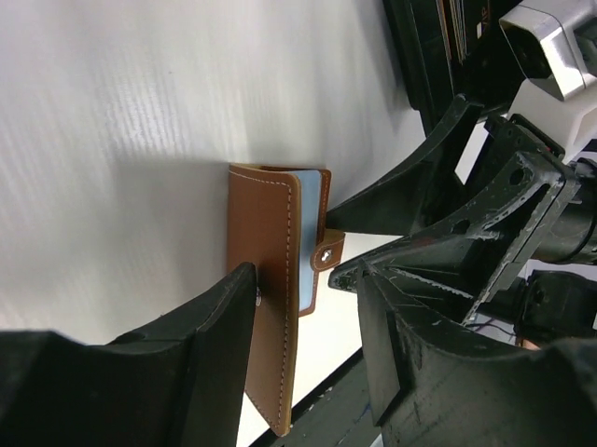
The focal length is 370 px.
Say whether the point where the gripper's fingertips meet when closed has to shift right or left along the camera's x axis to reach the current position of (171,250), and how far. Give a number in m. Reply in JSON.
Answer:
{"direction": "left", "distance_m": 0.066}

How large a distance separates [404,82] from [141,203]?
22.9 centimetres

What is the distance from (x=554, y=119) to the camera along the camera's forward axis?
17.9 centimetres

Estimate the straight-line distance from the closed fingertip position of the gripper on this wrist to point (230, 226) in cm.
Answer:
6.2

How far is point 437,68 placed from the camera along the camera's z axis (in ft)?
0.833

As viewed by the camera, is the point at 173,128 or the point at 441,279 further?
the point at 441,279

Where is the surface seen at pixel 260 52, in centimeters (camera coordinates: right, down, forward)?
(-2.3, -9.1, 19.2)

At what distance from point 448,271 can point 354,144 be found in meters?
0.115

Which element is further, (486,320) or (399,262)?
(486,320)

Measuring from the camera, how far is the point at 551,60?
0.161 m

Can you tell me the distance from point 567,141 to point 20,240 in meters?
0.240

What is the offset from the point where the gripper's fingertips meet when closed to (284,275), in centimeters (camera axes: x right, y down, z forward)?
(-0.9, 0.2, 0.1)

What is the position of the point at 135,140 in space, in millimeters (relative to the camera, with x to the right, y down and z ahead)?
(-72, -36, 157)

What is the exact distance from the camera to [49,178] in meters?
0.137

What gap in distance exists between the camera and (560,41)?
156mm

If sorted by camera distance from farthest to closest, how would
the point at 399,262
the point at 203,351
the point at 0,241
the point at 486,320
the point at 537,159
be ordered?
the point at 486,320, the point at 399,262, the point at 537,159, the point at 0,241, the point at 203,351

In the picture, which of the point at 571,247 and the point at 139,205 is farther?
the point at 571,247

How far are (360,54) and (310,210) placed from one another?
11.9 centimetres

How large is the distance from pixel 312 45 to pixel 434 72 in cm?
9.5

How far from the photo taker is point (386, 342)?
9.2 centimetres

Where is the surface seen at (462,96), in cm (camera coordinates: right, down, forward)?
(9.7, -7.8, 22.1)

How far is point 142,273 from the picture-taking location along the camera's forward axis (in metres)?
0.172

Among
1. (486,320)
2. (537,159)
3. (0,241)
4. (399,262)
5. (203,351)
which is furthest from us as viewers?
(486,320)

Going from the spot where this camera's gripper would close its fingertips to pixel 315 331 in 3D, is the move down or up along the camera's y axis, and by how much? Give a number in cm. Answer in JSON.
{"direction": "down", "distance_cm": 6.5}

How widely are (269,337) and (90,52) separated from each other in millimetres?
137

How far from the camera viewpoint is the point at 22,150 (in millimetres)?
130

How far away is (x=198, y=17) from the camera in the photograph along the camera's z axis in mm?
165
